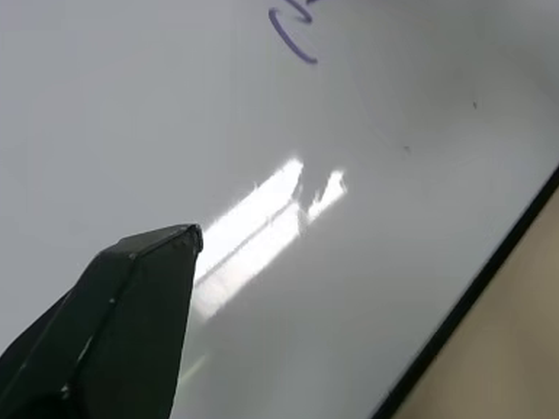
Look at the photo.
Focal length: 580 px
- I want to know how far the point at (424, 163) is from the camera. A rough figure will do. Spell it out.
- Eighteen centimetres
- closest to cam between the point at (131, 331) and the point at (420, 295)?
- The point at (131, 331)
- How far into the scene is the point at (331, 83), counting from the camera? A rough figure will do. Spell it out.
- Eighteen centimetres
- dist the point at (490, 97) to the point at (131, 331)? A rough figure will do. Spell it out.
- Sixteen centimetres
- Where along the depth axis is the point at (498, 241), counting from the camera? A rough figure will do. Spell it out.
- Seventeen centimetres
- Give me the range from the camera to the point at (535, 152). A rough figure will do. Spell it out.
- Nineteen centimetres
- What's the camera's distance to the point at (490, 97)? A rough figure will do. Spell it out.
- Nineteen centimetres
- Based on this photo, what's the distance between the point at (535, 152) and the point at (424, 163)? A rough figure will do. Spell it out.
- Four centimetres
